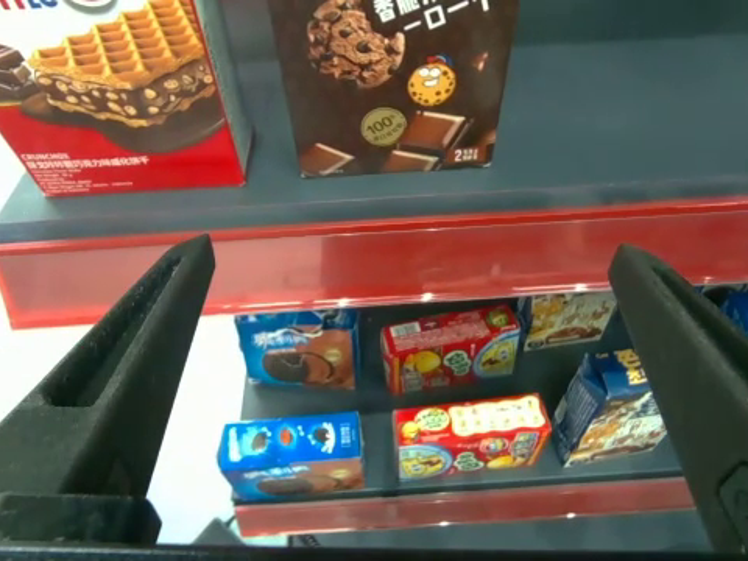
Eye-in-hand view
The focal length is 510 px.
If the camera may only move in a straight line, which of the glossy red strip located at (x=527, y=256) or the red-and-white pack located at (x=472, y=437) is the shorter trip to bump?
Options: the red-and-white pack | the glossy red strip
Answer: the glossy red strip
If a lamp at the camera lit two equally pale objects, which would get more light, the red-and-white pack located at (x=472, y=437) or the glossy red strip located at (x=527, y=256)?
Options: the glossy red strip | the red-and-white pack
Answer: the glossy red strip
